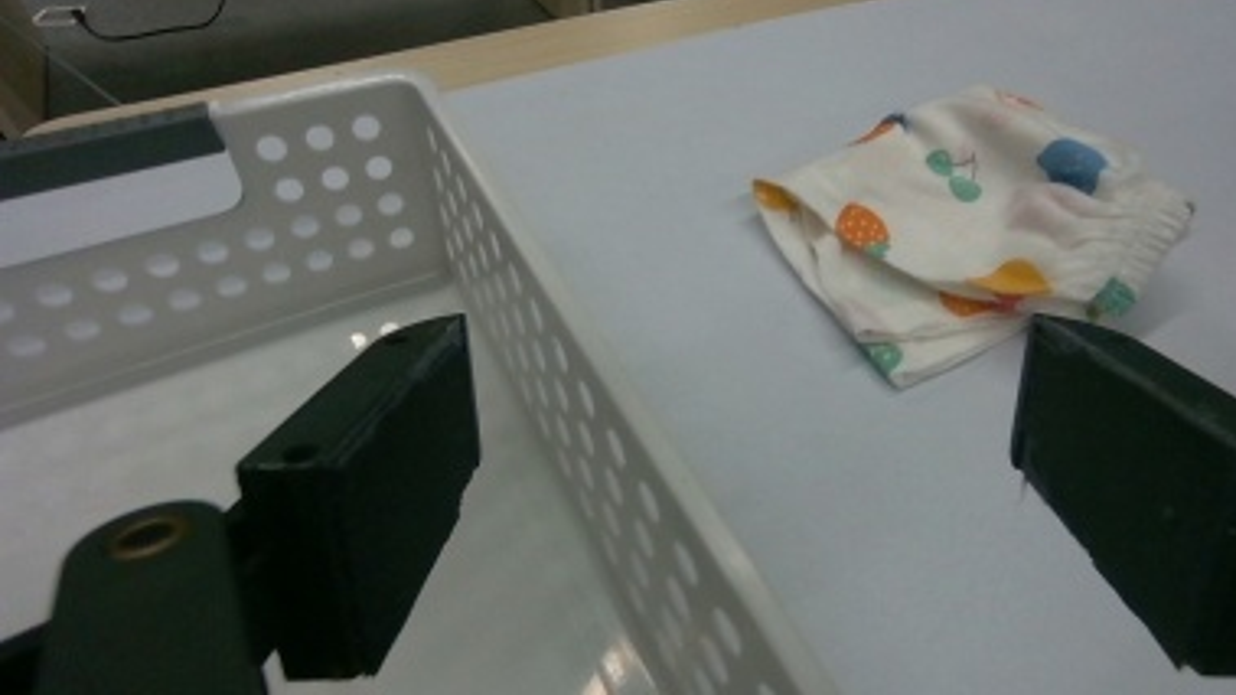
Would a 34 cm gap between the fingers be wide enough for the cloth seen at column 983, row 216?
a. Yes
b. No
a. Yes
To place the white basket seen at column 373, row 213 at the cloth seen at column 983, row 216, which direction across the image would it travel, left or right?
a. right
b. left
a. right
